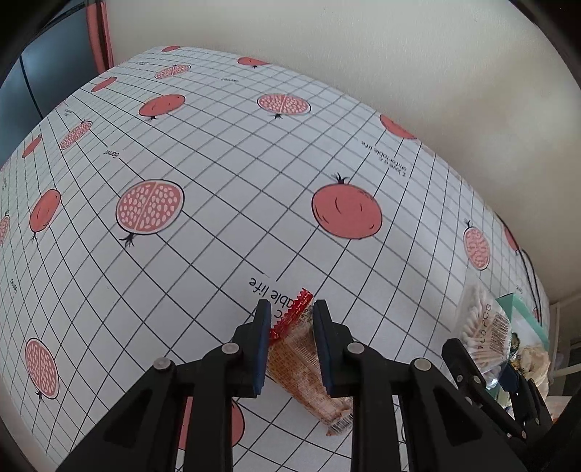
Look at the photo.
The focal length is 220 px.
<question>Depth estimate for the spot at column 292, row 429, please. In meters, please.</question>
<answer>0.118 m</answer>
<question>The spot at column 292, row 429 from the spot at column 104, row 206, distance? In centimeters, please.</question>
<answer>24.3 cm</answer>
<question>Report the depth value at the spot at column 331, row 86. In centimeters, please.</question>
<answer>30.8 cm</answer>
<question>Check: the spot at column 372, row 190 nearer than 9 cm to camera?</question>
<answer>nope</answer>
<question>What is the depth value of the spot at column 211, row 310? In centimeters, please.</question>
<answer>14.3 cm</answer>
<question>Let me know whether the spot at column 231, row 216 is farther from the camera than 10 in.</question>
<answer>nope</answer>
